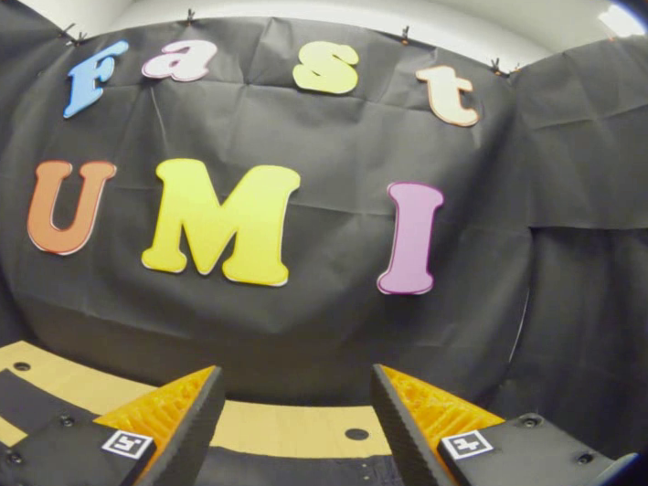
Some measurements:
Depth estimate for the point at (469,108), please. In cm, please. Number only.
80.1
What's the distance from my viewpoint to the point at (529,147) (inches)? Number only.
31.2
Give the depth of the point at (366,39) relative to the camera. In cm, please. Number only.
77.2
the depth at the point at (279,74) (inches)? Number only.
26.6
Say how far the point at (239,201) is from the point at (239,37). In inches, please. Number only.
23.9
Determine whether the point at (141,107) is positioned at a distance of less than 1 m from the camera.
Yes.
